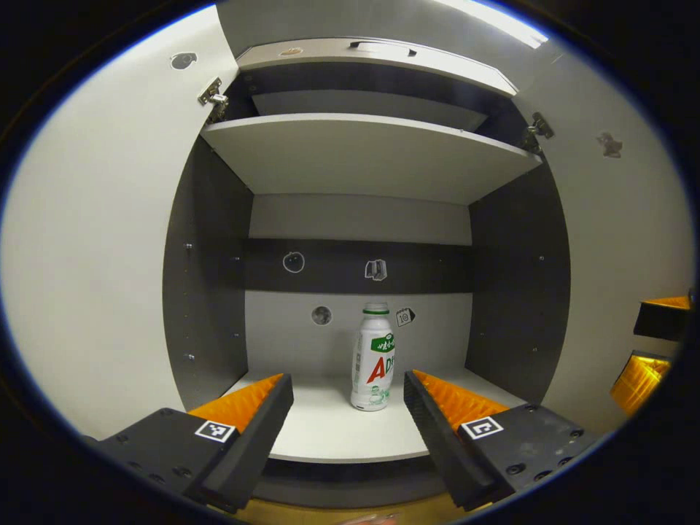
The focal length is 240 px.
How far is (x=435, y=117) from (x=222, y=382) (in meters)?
0.706

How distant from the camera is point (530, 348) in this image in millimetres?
265

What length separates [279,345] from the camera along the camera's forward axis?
1.465 feet

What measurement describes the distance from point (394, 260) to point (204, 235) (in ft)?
1.163

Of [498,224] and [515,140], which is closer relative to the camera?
[515,140]

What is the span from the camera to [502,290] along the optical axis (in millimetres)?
370

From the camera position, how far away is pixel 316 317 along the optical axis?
45.6 centimetres

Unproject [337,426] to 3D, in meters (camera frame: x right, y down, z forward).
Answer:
(-0.017, 0.269, 0.258)

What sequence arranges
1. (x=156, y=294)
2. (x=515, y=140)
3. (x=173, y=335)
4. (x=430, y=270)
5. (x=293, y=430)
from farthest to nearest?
(x=430, y=270)
(x=515, y=140)
(x=293, y=430)
(x=173, y=335)
(x=156, y=294)

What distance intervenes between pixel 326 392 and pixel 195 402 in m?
0.246

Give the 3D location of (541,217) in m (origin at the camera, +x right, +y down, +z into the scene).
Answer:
(0.296, -0.080, 0.264)

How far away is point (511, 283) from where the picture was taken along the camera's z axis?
1.131 feet

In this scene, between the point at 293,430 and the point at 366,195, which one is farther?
the point at 366,195

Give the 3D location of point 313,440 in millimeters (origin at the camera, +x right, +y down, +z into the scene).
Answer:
(-47, 264, 218)

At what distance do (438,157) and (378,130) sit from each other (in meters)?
0.112

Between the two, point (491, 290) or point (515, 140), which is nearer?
point (515, 140)

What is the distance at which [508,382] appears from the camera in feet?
0.964

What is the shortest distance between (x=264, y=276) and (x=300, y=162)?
0.263 m

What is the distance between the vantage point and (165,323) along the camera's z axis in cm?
18.1

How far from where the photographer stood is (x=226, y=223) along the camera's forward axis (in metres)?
0.345

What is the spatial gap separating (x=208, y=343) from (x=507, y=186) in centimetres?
59.2

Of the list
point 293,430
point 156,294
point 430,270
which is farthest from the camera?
point 430,270

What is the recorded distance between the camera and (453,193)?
0.438 metres
